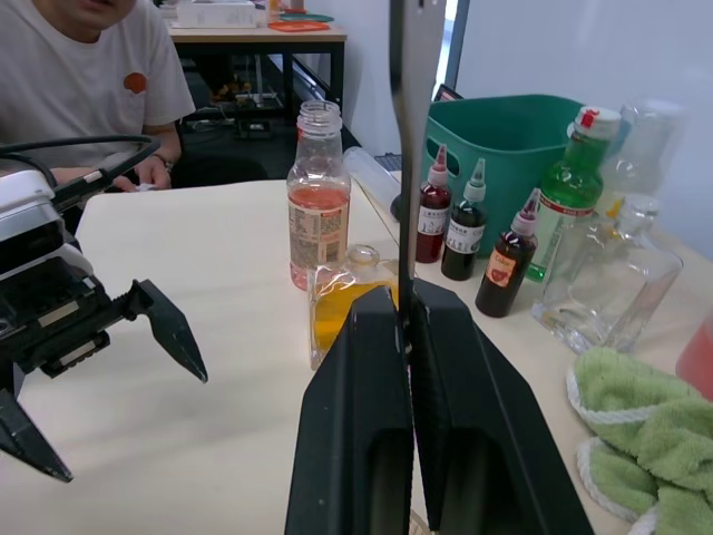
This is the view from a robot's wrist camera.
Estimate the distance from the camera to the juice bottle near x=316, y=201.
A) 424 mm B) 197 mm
A
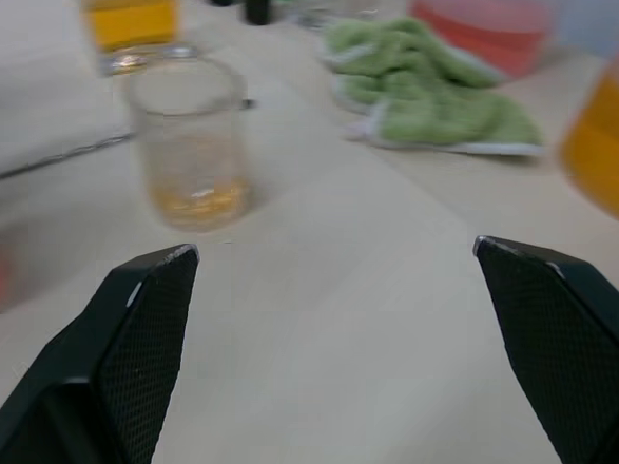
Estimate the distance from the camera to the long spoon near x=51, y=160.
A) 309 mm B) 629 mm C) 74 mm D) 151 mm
A
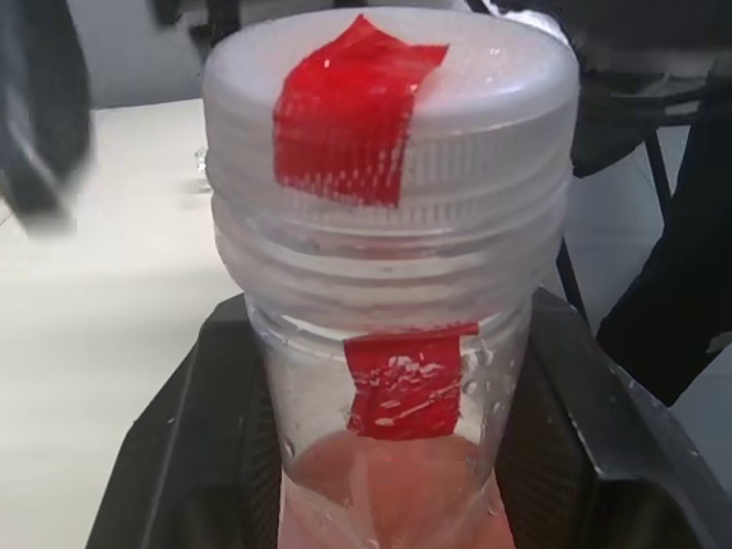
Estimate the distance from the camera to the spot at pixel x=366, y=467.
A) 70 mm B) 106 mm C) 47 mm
A
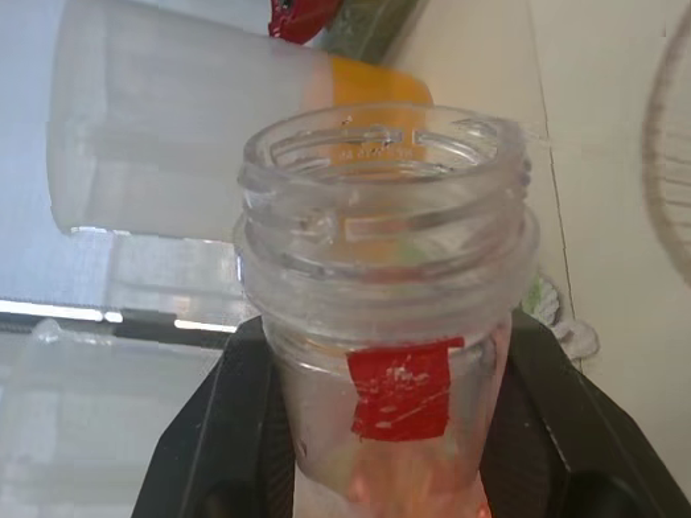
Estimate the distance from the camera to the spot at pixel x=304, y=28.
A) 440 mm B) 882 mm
A
